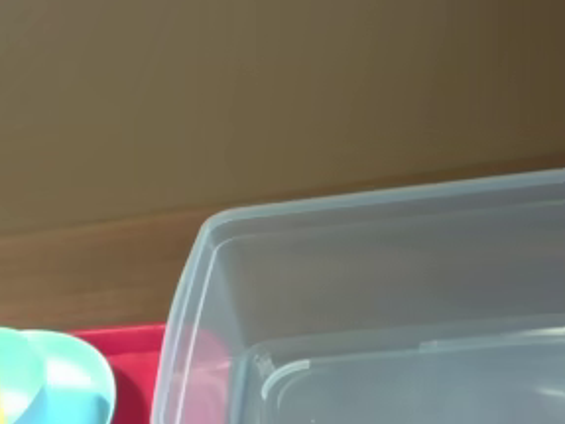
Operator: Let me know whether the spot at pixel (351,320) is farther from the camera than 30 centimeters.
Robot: yes
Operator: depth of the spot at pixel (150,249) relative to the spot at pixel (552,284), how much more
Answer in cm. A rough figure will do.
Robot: 17
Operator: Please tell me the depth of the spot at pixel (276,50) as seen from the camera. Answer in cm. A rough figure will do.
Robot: 57
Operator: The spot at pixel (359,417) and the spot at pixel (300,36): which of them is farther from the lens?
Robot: spot at pixel (300,36)
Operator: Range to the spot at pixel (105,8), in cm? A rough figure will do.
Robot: 54
